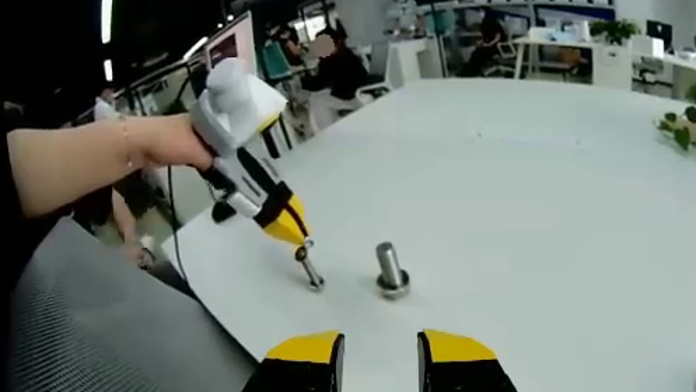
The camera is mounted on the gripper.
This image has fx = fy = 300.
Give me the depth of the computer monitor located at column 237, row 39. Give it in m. around 0.733 metres
